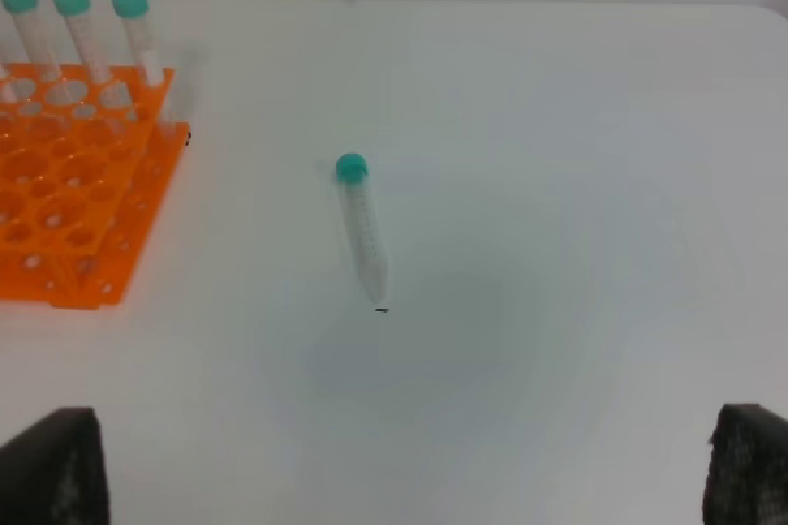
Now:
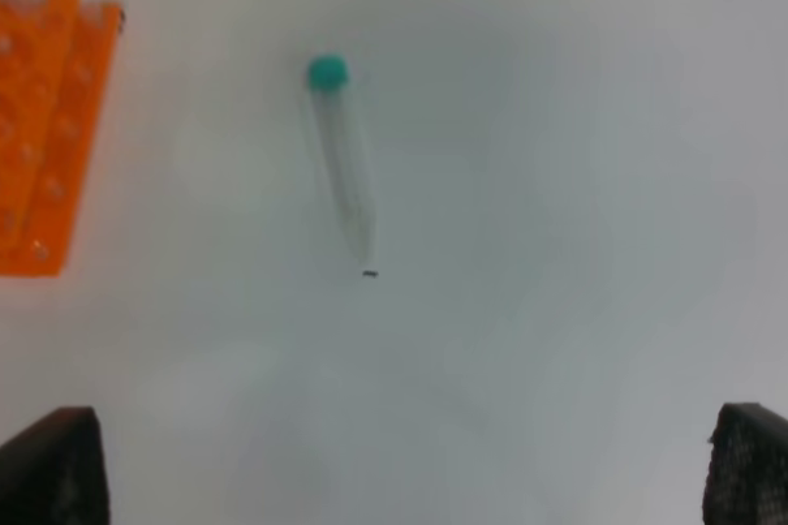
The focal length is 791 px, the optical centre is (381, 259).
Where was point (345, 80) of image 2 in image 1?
[365, 172]
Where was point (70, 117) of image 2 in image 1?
[141, 194]
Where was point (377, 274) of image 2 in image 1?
[388, 310]
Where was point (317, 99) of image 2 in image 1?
[341, 191]
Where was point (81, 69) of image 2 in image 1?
[154, 163]
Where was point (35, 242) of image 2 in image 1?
[101, 281]
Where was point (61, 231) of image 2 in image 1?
[123, 274]
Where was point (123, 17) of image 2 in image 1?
[189, 136]
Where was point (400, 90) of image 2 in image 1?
[408, 185]
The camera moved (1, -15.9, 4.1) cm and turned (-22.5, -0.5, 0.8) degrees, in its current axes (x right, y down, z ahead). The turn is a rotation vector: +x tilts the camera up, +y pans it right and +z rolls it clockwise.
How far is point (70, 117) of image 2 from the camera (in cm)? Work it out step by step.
Match in image 1: (141, 194)
Lens distortion: small
With the camera's turn undone = (141, 194) rotated by (22.5, 0.5, -0.8) degrees = (117, -143)
Parallax in y = -143 - 117 = -260 px
Pixels from centre = -143 - 259 = -402 px
Depth = (focal length * move down - pixels from centre * move ahead) / parallax = (791 * (-15.9) - (-402) * 4.1) / (-260) = (-12576.9 - (-1648.2)) / (-260) = -10928.7 / (-260) = 42.0 cm
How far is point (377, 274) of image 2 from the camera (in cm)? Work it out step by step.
Match in image 1: (388, 310)
Lens distortion: small
With the camera's turn undone = (388, 310) rotated by (22.5, 0.5, -0.8) degrees = (394, -11)
Parallax in y = -11 - 274 = -285 px
Pixels from centre = -11 - 259 = -270 px
Depth = (focal length * move down - pixels from centre * move ahead) / parallax = (791 * (-15.9) - (-270) * 4.1) / (-285) = (-12576.9 - (-1107)) / (-285) = -11469.9 / (-285) = 40.2 cm
